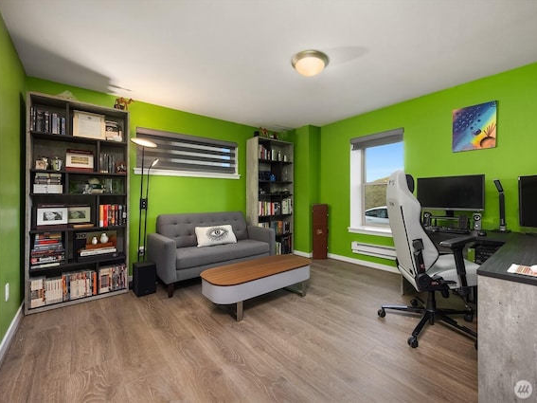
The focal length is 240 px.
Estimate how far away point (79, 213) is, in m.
2.696
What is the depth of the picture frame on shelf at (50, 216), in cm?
245.1
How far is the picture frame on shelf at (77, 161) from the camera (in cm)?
261.9
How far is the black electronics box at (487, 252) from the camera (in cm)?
223.6
